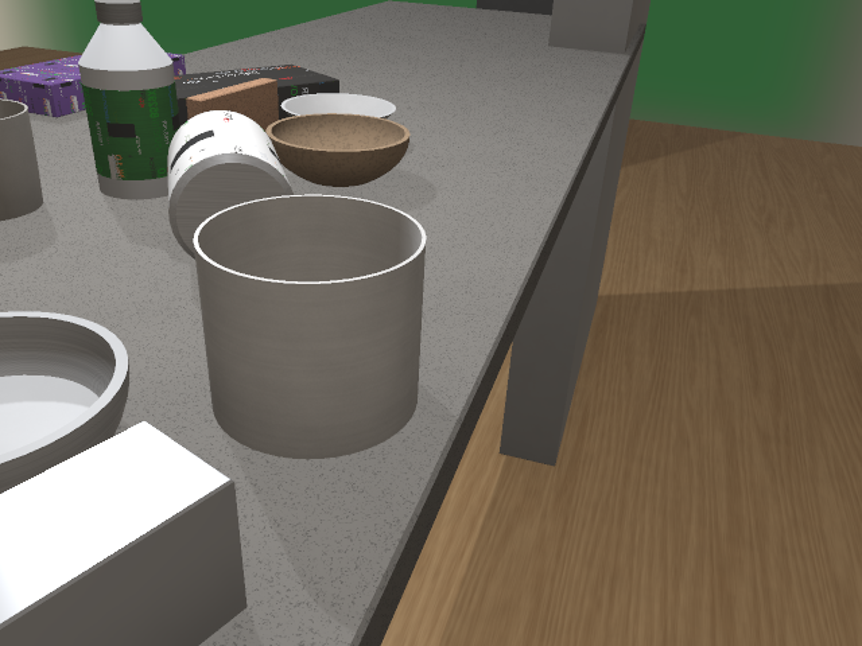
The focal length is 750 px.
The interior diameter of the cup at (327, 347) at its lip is 3.6 inches.
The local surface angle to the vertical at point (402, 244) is 0°.
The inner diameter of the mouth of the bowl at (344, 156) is 4.3 inches.
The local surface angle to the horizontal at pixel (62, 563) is 0°.
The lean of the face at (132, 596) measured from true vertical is 0°.
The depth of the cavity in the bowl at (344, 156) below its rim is 1.2 inches.
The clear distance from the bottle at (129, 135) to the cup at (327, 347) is 9.6 inches.
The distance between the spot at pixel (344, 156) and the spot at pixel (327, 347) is 12.4 inches.
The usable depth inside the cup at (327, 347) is 2.9 inches.
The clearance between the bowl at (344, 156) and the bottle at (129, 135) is 2.6 inches.
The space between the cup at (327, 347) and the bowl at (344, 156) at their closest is 8.6 inches.
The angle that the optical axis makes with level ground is 29°.
